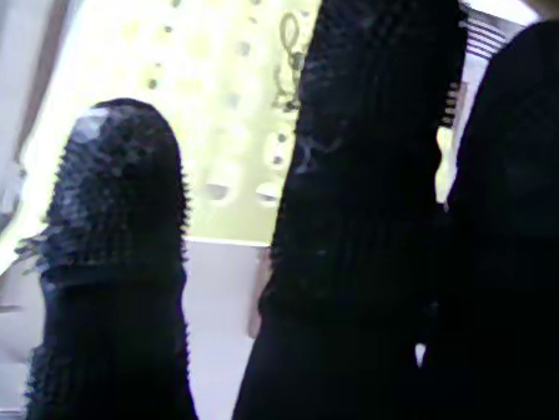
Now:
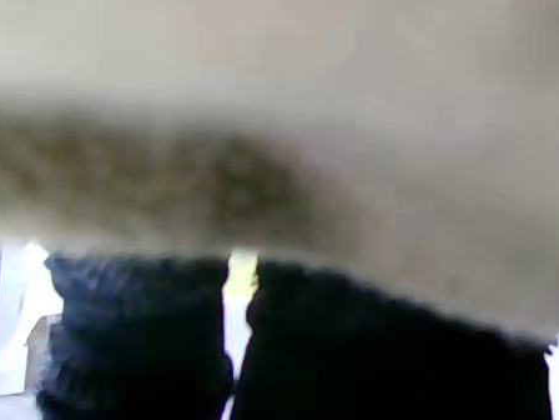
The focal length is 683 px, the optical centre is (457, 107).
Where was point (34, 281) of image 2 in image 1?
[6, 188]
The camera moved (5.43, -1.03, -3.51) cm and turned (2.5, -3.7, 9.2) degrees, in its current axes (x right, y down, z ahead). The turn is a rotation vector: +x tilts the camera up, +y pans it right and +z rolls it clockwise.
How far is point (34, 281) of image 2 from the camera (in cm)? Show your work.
Same point in image 1: (6, 188)
Lens distortion: small
Without the rotation = (6, 188) rotated by (-2.5, 3.7, -9.2) degrees = (84, 280)
Shift in x = 84 − 34 = 50 px
Pixels from centre = 84 − 457 = -373 px
Depth = (focal length × move right − pixels from centre × move ahead) / shift = (683 × 5.43 − (-373) × (-3.51)) / 50 = (3708.69 − 1309.23) / 50 = 2399.46 / 50 = 48.0 cm
